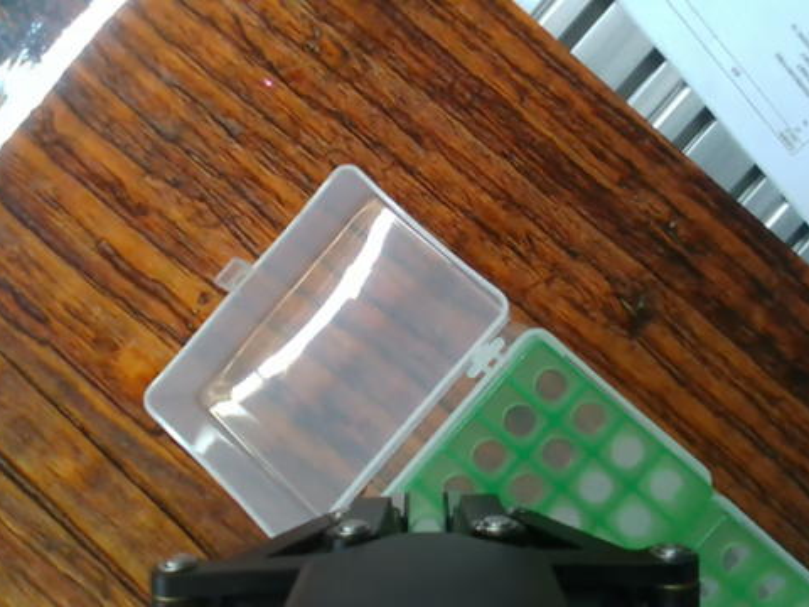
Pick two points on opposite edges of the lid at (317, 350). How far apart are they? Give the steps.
Physical size ≈ 17.0 cm
Opposite edges: (212, 472), (423, 230)
Apparent size = √((423 - 212)² + (472 - 230)²) = 321 px
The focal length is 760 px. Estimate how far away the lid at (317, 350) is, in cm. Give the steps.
Depth = focal length · physical size / apparent size = 760 · 17.0 / 321 = 40.2 cm
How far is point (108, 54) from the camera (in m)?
0.387
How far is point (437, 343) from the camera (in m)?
0.399
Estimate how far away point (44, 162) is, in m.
0.391
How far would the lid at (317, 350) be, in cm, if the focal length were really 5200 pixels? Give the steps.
Depth = focal length · physical size / apparent size = 5200 · 17.0 / 321 = 275.4 cm
